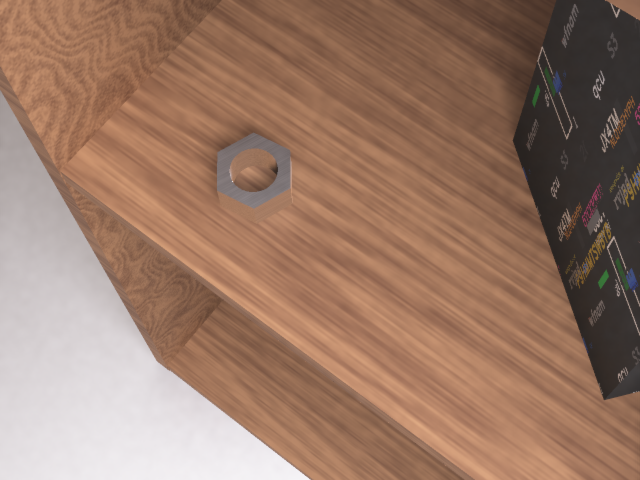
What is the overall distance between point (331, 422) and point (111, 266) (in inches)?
7.62

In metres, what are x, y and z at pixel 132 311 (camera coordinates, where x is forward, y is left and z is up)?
(0.552, 0.095, -0.036)

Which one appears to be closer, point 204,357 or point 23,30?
point 23,30

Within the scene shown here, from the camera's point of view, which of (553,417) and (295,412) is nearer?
(553,417)

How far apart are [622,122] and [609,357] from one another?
0.089m

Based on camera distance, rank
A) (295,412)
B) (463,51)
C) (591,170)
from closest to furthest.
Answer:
1. (591,170)
2. (463,51)
3. (295,412)

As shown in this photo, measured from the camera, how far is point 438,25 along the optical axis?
0.416 m

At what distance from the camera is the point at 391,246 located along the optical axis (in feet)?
1.252

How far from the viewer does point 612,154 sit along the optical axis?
11.75 inches

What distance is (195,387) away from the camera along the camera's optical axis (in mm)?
632

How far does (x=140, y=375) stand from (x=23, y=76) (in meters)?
0.332

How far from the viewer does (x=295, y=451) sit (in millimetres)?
616

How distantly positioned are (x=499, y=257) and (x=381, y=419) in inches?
10.36

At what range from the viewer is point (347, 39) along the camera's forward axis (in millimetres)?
414

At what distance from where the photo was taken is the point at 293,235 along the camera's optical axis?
1.260ft

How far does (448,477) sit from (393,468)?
0.031 meters

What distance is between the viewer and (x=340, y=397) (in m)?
0.628

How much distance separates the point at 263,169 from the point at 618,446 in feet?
0.510

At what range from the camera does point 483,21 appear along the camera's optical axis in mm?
416

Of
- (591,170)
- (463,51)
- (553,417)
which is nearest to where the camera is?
(591,170)

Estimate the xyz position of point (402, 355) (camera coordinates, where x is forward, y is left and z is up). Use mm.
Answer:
(367, -28, -39)

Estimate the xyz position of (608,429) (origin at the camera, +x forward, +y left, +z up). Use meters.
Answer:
(0.356, -0.095, -0.062)
